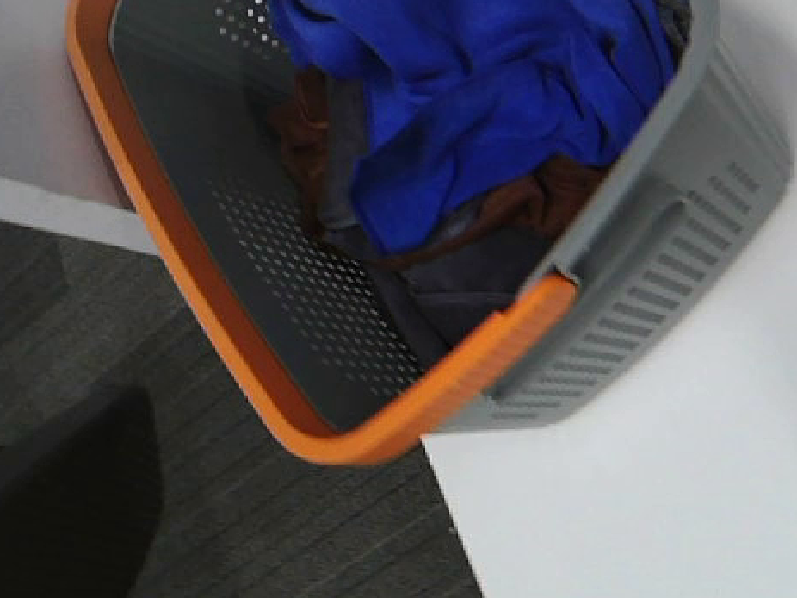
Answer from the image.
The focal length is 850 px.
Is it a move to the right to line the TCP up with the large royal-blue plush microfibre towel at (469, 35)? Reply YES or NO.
NO
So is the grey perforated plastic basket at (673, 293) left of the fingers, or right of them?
right
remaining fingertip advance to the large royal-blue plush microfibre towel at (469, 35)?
42.1 centimeters
